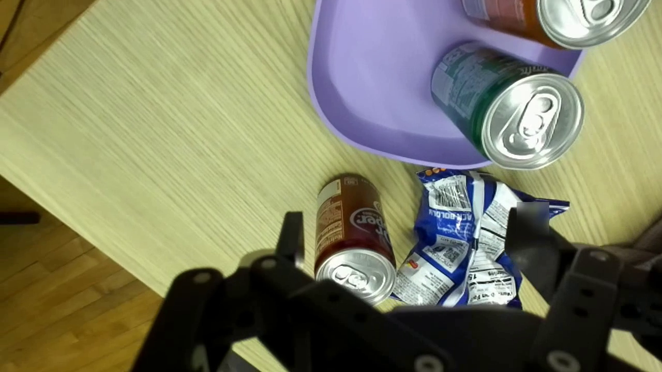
**At what distance from the camera does pixel (524,18) appear?**
Approximately 183 mm

**Can you measure pixel (466,150) to pixel (509,177)?**
Approximately 62 mm

**camera to pixel (466,150) distance pls**
Approximately 307 mm

**how far away is pixel (465,277) from the camera in this shot**
Approximately 309 mm

**Depth estimate for pixel (509,177), please.**
Approximately 338 mm

